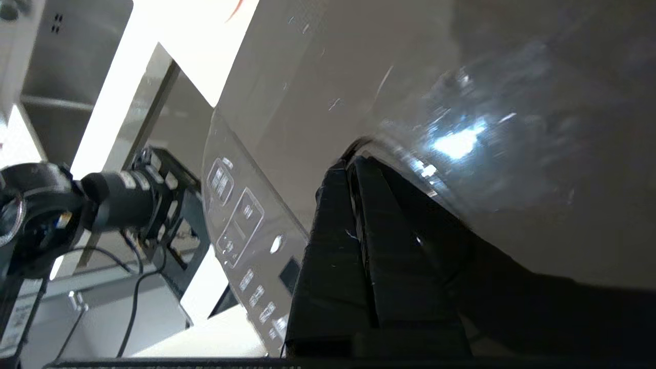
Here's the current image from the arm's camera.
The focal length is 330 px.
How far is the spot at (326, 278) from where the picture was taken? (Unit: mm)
82 mm

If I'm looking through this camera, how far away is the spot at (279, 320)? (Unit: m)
0.167 m

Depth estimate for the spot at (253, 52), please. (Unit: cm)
18.8 cm

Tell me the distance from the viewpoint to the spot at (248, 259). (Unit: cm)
18.9 cm

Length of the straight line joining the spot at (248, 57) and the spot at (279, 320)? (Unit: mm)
147 mm

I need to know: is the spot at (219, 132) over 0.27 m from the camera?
no

